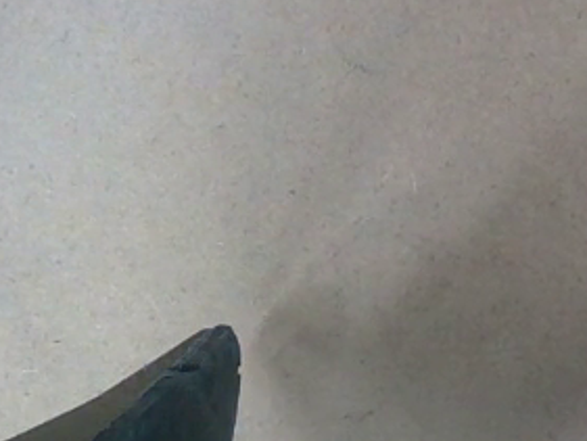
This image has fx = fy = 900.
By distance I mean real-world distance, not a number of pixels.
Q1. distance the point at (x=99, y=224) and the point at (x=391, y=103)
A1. It's about 5.8 cm.

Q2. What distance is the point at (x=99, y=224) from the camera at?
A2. Roughly 17.2 cm.

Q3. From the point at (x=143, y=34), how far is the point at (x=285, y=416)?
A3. My estimate is 7.4 cm.

